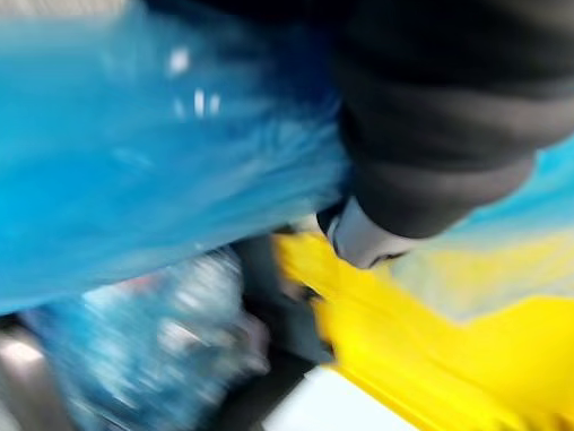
Query: Along the viewing direction, how far away is the blue bag at pixel (110, 169) (millimeters)? Answer in JSON.
Result: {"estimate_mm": 60}
Query: What's the distance from my viewpoint to pixel (228, 97) (millimeters)? Answer in JSON.
Result: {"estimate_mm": 60}
Query: From the camera, how far is pixel (402, 241) (millimeters)? Answer in JSON.
Result: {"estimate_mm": 94}
Query: distance camera pixel (487, 46)
[millimeters] Answer in JSON.
Result: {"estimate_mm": 44}
Query: Which is closer to the camera if you compare pixel (346, 118) and pixel (177, 302)? Answer in JSON.
Result: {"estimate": "pixel (346, 118)"}
